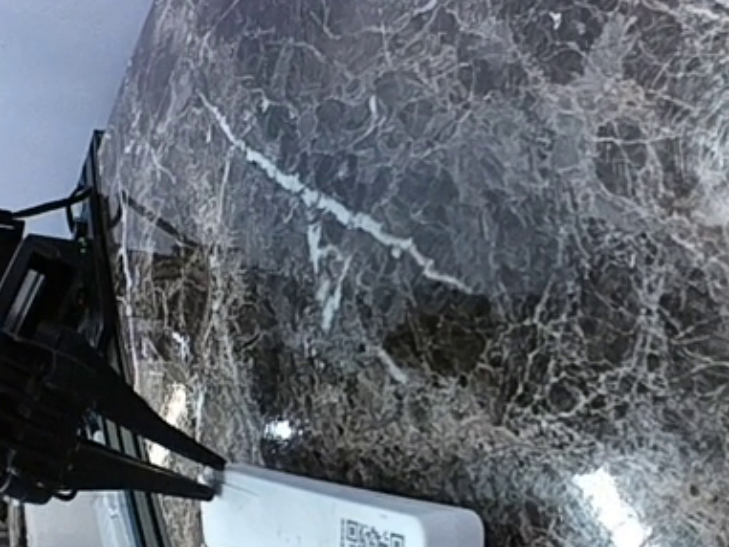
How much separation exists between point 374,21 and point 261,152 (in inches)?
3.51

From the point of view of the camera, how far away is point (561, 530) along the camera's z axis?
0.14 m

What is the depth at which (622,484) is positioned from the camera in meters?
0.13

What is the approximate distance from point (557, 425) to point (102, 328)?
0.42 metres

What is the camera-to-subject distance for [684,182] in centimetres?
12.7

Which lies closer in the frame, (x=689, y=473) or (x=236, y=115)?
(x=689, y=473)

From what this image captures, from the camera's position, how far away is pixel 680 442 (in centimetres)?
11.8

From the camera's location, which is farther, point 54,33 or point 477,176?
point 54,33

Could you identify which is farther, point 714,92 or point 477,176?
point 477,176

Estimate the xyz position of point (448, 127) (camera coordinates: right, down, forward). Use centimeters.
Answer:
(2.5, -4.4, 19.3)

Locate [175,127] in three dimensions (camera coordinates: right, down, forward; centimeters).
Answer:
(-12.7, -9.9, 42.2)

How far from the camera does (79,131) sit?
0.67 meters

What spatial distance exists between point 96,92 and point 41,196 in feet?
0.48

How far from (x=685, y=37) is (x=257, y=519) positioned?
189 millimetres

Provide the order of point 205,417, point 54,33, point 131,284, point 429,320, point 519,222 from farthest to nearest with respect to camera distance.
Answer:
point 54,33, point 131,284, point 205,417, point 429,320, point 519,222

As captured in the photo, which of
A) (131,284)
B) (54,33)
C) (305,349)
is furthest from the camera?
(54,33)

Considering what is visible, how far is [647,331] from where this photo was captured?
129 millimetres

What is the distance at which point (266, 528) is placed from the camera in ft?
0.65

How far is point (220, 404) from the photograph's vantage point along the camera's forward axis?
295 millimetres

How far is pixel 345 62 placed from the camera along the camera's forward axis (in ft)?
0.82

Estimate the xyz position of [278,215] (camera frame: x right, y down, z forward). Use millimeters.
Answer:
(-36, -25, 275)

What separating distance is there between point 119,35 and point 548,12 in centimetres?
56.8

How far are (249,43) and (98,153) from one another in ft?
1.24
